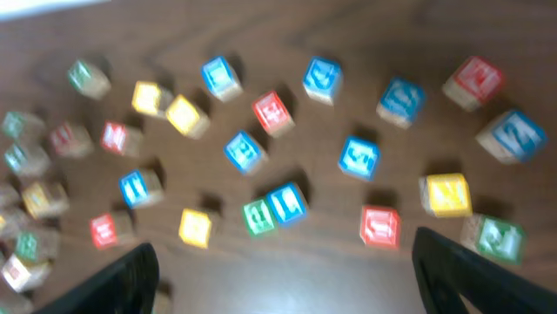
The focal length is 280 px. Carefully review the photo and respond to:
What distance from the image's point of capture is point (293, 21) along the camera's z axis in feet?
1.083

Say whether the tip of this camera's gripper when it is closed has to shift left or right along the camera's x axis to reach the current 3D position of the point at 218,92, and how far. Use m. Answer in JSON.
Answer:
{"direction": "left", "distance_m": 0.064}

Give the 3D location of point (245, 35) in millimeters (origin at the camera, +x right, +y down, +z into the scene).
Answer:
(-36, -146, 343)

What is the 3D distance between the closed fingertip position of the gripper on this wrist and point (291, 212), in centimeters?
18.5

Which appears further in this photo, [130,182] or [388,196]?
[130,182]

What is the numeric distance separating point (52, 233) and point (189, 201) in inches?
7.94

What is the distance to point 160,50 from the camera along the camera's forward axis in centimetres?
37.0

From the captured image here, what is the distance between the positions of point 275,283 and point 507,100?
0.972 ft

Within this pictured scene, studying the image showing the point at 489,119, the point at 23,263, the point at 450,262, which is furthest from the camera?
the point at 23,263

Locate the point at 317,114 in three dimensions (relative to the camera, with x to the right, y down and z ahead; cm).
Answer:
(4.6, -4.5, 31.2)

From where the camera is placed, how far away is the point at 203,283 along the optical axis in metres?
0.323

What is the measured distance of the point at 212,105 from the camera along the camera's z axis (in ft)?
1.126

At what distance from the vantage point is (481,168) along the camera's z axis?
0.269 m

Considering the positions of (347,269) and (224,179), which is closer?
(347,269)

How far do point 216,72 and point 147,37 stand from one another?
14.2cm

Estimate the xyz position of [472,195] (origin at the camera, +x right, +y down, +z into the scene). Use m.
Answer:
(0.188, 0.038, 0.268)

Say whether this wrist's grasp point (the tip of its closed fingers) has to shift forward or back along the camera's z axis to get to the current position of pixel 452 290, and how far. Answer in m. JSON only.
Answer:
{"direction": "back", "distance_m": 0.026}

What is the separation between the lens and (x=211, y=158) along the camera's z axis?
1.104ft

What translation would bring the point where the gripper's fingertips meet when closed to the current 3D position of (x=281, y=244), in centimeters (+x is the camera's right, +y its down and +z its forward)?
(0.6, 6.1, 21.2)

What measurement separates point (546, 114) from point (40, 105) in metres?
0.617

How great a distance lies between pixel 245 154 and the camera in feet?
0.964

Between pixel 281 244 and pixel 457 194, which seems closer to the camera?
pixel 457 194

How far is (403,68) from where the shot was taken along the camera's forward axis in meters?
0.295

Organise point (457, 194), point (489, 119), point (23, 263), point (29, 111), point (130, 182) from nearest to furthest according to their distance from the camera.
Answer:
point (457, 194)
point (489, 119)
point (130, 182)
point (23, 263)
point (29, 111)

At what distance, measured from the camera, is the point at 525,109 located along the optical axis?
26.5 centimetres

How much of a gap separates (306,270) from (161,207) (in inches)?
7.44

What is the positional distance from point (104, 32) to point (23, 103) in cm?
16.6
